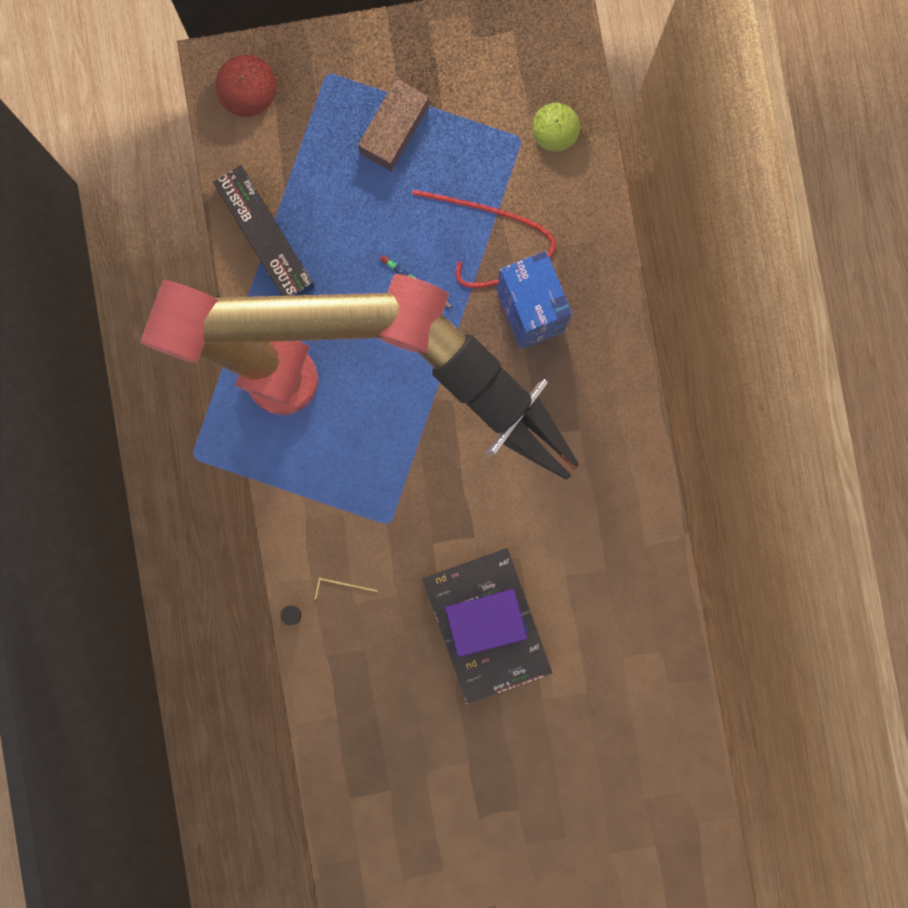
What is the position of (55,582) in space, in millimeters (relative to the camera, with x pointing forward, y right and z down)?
(2615, -548, 177)

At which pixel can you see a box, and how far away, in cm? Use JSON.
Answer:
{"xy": [486, 622], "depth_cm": 252.8}

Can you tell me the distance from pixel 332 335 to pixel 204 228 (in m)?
1.134

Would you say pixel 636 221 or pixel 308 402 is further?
pixel 636 221

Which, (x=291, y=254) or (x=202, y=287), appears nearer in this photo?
(x=291, y=254)

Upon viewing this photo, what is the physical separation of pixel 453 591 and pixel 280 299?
0.499 m

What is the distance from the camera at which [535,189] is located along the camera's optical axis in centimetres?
262.6

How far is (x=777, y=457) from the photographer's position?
2674 mm

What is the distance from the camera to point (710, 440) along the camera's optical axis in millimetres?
3270

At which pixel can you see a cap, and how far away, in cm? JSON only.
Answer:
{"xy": [291, 615], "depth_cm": 255.1}

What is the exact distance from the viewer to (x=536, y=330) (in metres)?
2.453

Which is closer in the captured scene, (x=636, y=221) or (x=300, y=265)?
(x=300, y=265)

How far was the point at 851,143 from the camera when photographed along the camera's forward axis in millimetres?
3402

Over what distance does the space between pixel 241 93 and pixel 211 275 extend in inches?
33.47

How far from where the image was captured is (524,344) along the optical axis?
256.4 cm

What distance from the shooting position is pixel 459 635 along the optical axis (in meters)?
2.527

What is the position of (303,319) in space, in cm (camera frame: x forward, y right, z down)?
(229.8, -18.2, -16.3)

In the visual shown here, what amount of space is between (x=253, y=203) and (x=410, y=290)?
35.6 cm

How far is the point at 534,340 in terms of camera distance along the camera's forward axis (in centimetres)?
255.8
